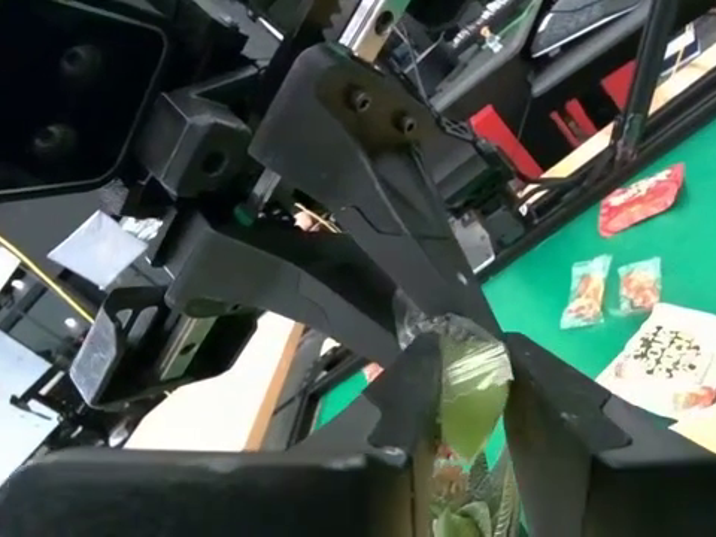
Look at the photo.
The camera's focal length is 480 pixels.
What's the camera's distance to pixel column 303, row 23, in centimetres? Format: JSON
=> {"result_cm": 11.9}
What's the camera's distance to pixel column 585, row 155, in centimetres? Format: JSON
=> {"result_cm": 60.4}
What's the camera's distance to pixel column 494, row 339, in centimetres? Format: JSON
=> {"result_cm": 10.0}
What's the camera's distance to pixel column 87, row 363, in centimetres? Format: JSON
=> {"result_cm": 15.4}
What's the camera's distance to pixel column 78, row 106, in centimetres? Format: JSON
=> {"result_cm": 10.9}
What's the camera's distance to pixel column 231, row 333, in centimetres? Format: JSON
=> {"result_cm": 18.1}
